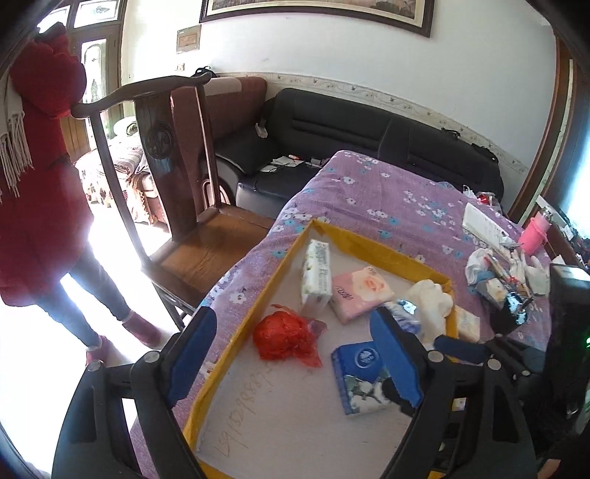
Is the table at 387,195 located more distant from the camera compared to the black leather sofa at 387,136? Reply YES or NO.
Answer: NO
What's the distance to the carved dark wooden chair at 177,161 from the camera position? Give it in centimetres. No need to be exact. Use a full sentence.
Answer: The carved dark wooden chair at 177,161 has a depth from the camera of 58 centimetres.
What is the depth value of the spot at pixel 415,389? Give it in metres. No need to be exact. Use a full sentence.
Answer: The spot at pixel 415,389 lies at roughly 0.06 metres from the camera.
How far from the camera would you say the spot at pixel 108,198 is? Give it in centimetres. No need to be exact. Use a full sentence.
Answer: Along the camera's viewing axis, the spot at pixel 108,198 is 141 centimetres out.
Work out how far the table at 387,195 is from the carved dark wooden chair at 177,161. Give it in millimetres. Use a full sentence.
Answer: The vector from the table at 387,195 to the carved dark wooden chair at 177,161 has a length of 596 millimetres.
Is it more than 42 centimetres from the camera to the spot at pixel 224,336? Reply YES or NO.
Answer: NO
